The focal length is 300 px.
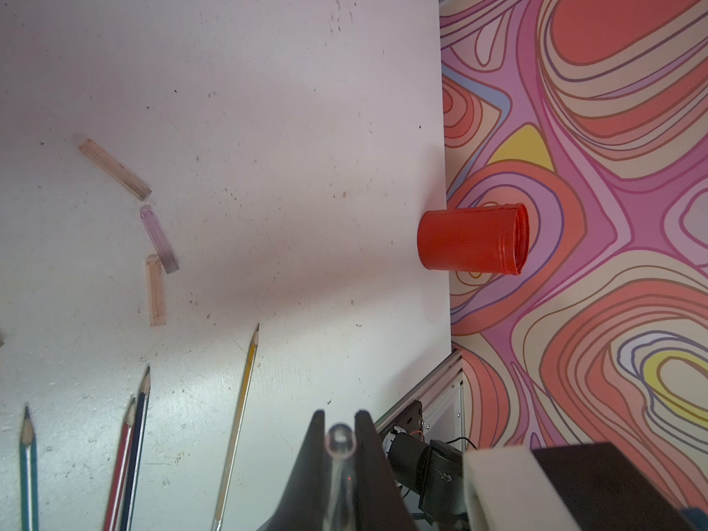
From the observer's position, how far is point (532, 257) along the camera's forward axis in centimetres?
58.3

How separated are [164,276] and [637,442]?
2.414 feet

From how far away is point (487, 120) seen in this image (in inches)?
23.72

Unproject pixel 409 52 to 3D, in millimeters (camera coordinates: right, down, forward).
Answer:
(93, -336, 502)

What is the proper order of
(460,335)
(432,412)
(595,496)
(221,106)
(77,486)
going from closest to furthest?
(595,496), (77,486), (221,106), (432,412), (460,335)

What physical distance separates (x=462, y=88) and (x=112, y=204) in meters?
0.655

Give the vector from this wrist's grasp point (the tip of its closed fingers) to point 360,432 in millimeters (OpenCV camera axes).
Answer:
(7, -6, -12)

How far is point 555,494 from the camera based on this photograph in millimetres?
84

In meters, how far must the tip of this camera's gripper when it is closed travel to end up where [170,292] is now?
0.201

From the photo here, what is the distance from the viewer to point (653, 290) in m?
0.484

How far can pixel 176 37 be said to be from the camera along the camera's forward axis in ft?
0.756

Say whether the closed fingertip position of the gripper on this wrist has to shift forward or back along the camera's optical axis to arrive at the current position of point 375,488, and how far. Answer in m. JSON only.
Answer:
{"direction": "back", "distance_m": 0.031}

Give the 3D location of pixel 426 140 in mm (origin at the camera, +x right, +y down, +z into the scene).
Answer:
(131, -215, 551)

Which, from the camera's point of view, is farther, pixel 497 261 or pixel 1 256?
pixel 497 261

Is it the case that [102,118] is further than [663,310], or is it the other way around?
[663,310]

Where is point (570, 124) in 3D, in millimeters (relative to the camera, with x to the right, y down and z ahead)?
(366, -226, 522)

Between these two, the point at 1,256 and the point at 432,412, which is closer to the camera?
the point at 1,256

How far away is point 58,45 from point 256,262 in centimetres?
19.5

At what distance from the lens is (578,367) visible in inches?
22.09

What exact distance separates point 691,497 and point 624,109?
1.873 ft

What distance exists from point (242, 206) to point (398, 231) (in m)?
0.275

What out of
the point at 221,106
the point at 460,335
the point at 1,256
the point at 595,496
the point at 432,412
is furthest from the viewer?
the point at 460,335

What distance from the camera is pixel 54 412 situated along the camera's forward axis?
0.183 metres

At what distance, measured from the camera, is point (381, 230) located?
450 mm

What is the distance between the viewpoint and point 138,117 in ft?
0.697

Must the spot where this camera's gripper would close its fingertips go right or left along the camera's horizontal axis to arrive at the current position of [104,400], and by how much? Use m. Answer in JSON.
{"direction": "left", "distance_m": 0.173}

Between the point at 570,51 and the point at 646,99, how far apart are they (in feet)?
0.448
